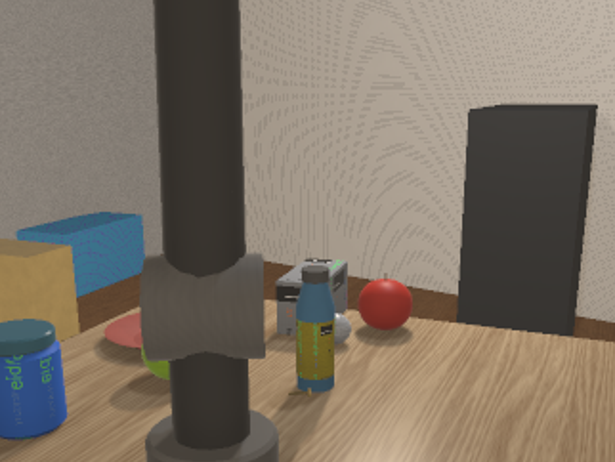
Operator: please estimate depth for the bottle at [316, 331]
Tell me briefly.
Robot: The camera is 75.8 centimetres from the bottle at [316, 331].
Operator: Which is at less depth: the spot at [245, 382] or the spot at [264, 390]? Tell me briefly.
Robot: the spot at [245, 382]
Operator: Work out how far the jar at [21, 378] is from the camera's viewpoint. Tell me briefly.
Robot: Around 65.0 centimetres.
